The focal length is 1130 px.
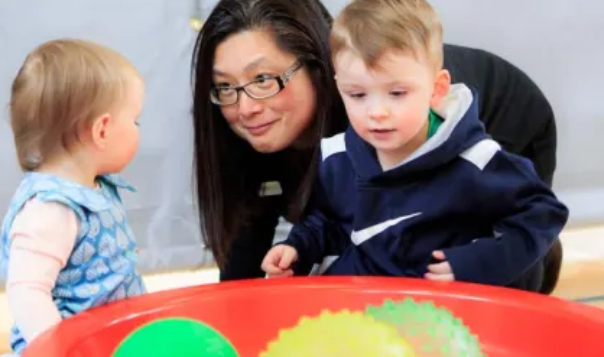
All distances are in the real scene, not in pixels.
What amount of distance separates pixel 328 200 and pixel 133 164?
78cm

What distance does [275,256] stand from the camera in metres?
1.53

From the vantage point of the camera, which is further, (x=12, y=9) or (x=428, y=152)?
(x=12, y=9)

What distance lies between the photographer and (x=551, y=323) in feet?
4.02

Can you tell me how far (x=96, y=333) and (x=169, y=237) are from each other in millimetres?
1164

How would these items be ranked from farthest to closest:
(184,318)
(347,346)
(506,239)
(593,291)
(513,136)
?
(593,291), (513,136), (506,239), (184,318), (347,346)

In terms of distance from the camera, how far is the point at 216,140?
64.4 inches

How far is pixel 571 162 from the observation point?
2.77 meters

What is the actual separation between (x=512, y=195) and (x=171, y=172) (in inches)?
40.2

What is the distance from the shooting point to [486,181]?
4.74 ft

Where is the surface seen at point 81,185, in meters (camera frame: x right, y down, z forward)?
(-0.26, 0.01, 1.34)

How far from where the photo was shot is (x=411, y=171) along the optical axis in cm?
146

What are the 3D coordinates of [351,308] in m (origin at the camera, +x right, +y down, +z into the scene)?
(0.06, 0.15, 1.31)

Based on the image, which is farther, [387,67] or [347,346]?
[387,67]

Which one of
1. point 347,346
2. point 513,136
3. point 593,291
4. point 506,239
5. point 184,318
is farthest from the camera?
point 593,291

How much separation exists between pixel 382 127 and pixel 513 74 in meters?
0.59

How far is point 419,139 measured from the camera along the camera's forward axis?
1480 millimetres

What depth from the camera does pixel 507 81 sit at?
1868mm

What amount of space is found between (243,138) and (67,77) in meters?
0.39

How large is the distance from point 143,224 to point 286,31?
0.86 metres

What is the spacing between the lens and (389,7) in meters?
1.37

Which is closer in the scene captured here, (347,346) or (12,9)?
(347,346)

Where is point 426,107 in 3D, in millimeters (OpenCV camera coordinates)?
(156, -88, 1405)
